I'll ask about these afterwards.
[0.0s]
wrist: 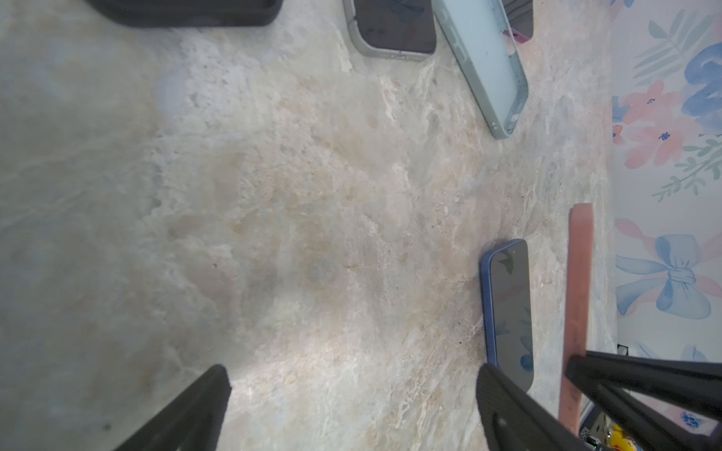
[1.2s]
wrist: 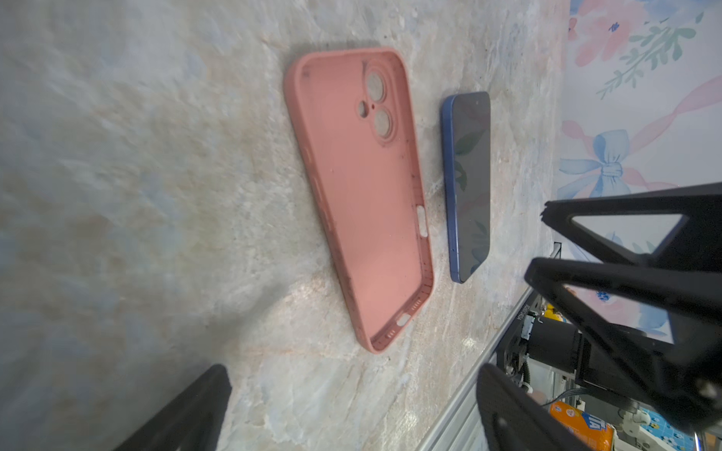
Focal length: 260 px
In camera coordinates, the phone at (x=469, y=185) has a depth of 22.3 cm.
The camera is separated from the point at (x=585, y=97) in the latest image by 53.1 cm.
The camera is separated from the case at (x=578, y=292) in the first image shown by 15.3 cm.
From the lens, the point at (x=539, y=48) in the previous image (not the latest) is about 30.7 cm away.
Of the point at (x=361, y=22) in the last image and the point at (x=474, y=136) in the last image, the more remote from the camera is the point at (x=474, y=136) in the last image.
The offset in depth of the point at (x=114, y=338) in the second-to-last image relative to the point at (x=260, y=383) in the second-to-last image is -2.9 cm.
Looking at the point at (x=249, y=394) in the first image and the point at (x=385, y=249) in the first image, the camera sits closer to the point at (x=249, y=394) in the first image.
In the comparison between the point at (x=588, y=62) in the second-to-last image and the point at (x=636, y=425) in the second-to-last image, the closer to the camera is the point at (x=636, y=425) in the second-to-last image.
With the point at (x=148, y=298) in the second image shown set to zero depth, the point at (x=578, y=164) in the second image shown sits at 47.9 cm.
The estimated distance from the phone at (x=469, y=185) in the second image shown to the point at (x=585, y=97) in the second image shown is 51.2 cm.
